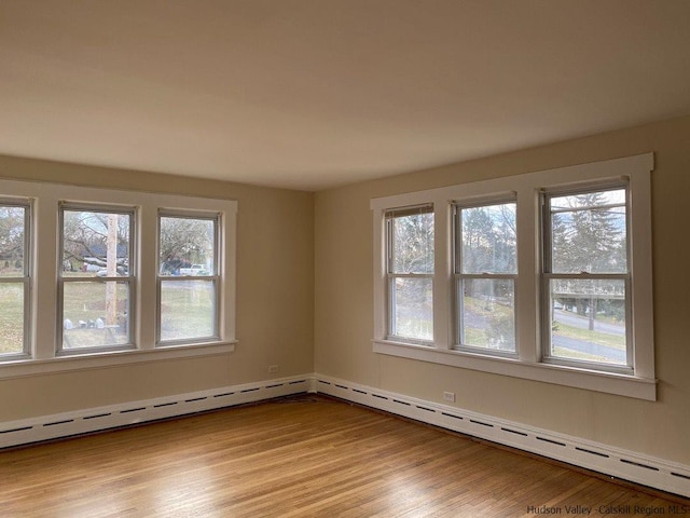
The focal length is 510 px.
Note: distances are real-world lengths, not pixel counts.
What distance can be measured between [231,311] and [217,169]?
1.57m

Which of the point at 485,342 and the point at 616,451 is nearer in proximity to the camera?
the point at 616,451

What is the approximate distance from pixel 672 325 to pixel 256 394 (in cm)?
416

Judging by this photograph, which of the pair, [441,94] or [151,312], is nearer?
[441,94]

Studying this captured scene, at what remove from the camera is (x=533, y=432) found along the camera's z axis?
4.15m

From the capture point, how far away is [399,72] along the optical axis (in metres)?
2.62

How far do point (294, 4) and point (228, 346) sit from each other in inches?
170

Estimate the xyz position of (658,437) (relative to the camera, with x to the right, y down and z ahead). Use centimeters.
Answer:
(213, 121, 349)

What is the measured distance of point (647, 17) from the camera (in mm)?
2041

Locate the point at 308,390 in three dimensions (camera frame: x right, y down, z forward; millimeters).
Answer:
(-443, 1606, 6297)

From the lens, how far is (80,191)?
4723 mm

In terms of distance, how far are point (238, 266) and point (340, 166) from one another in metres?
1.70

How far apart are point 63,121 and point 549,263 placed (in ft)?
12.3

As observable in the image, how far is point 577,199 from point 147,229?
3939mm

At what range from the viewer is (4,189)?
14.3 feet

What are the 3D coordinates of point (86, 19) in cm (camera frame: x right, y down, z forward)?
(-103, -95, 204)

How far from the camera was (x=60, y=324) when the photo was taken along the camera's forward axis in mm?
4703

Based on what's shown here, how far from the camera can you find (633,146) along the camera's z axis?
3.62 metres

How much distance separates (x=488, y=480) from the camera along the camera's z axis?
3.64 meters

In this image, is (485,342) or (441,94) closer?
(441,94)

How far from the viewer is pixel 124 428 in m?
4.84

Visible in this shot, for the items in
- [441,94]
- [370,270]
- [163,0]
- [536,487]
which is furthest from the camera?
[370,270]

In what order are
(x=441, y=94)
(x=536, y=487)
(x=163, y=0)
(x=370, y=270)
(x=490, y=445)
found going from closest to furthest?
(x=163, y=0) → (x=441, y=94) → (x=536, y=487) → (x=490, y=445) → (x=370, y=270)
